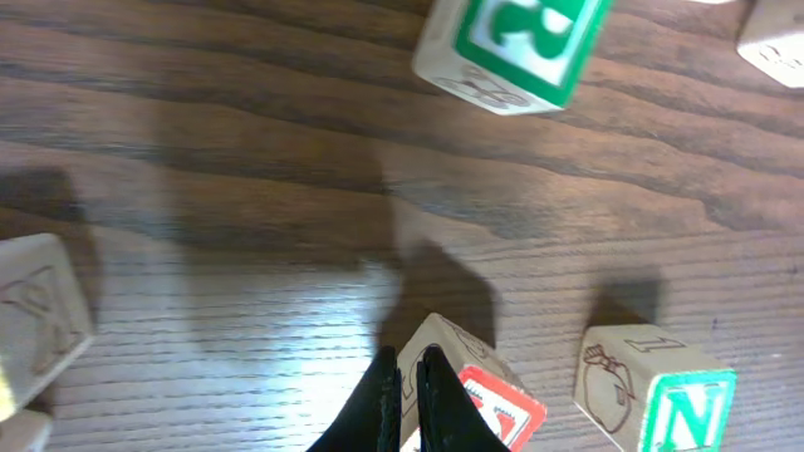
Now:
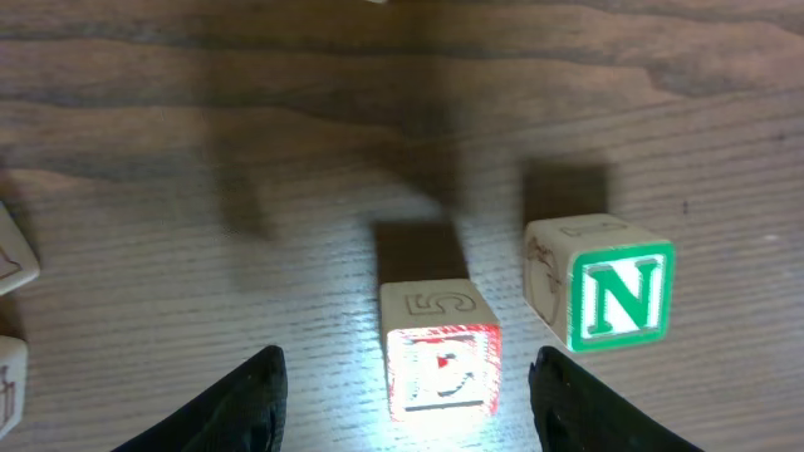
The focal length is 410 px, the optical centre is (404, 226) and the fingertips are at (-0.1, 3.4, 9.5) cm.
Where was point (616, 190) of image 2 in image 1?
[663, 303]
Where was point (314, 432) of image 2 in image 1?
out of view
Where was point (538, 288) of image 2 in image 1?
[598, 394]
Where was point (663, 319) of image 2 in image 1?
[717, 439]
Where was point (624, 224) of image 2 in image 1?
[680, 341]
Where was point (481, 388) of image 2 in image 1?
out of view
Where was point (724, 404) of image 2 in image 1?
out of view
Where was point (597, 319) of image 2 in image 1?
[665, 437]
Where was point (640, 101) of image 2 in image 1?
[694, 228]
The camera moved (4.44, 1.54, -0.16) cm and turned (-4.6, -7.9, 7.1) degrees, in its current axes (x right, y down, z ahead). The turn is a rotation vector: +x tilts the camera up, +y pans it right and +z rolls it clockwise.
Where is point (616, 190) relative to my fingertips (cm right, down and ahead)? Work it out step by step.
In image 1: (663, 303)
Lens distortion: small
With the camera's turn undone = (663, 303) rotated by (4.6, 7.9, -7.1) degrees = (754, 236)
Disparity in x = 754 - 616 = 138 px
Pixels from centre = 754 - 404 = 350 px
Depth = (focal length * move right - pixels from centre * move ahead) / disparity = (410 * 4.44 - 350 * (-0.16)) / 138 = (1820.4 - (-56)) / 138 = 1876.4 / 138 = 13.6 cm
Right of the camera = (x - centre x) * depth / focal length = (616 - 404) * 13.6 / 410 = 7.0 cm
Down from the camera = (y - centre y) * depth / focal length = (190 - 226) * 13.6 / 410 = -1.2 cm
Offset = (right, down, depth) - fingertips = (7.0, -1.2, 13.6) - (-0.1, 3.4, 9.5) = (7.1, -4.6, 4.1) cm
If I closed now, would that point be between the fingertips? no
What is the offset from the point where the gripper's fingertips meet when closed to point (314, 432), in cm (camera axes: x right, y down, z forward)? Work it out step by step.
In image 1: out of view, so can't triangulate
Depth: about 14.3 cm
Right of the camera = (x - centre x) * depth / focal length = (314 - 404) * 14.3 / 410 = -3.1 cm
Down from the camera = (y - centre y) * depth / focal length = (432 - 226) * 14.3 / 410 = 7.2 cm
Offset = (right, down, depth) - fingertips = (-3.1, 7.2, 14.3) - (-0.1, 3.4, 9.5) = (-3.0, 3.8, 4.8) cm
If I closed now, would that point be between the fingertips? no
